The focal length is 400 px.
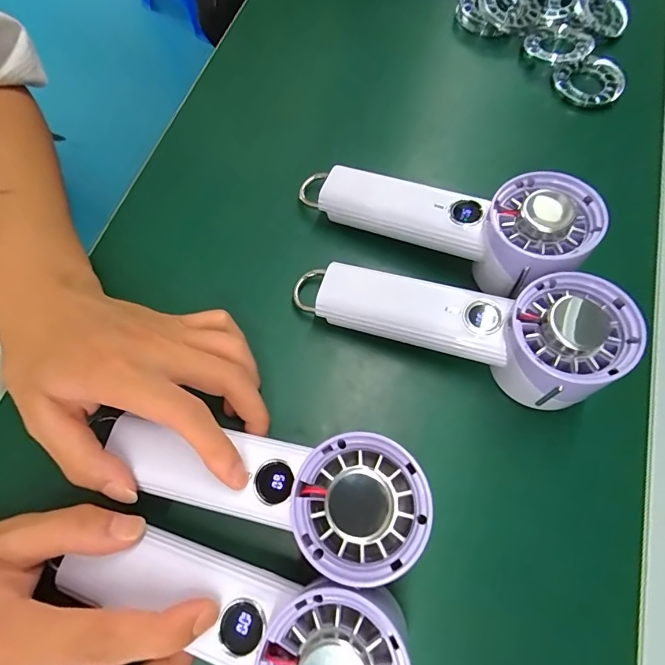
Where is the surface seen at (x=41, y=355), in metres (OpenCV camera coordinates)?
(-0.153, 0.012, 0.213)

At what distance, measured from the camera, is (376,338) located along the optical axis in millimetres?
267

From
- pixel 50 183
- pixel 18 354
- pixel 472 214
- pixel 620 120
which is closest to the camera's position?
pixel 18 354

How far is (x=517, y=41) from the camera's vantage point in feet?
1.22

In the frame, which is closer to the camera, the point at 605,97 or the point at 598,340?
the point at 598,340

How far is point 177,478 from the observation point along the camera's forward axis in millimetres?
215

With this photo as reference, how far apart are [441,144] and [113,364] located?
464 millimetres

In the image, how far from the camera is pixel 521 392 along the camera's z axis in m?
0.25

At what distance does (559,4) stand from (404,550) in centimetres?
49.3

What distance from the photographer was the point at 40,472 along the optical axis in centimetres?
24.6

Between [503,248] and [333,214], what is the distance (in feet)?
0.39

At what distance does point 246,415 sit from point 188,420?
0.04 metres

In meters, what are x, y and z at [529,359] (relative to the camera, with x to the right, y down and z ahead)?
(0.103, 0.014, 0.210)

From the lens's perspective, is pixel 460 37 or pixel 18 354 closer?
pixel 18 354

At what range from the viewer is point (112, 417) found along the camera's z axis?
0.789 feet

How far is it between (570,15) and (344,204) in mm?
318

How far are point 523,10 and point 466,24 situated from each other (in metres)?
0.05

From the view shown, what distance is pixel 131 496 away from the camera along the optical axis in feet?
0.70

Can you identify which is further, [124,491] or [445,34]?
[445,34]

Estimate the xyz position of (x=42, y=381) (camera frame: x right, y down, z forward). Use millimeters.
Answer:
(-149, 25, 207)

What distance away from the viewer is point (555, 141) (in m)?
0.40

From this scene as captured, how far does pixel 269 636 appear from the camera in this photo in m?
0.17

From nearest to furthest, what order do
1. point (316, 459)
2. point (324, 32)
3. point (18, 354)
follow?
point (316, 459)
point (18, 354)
point (324, 32)
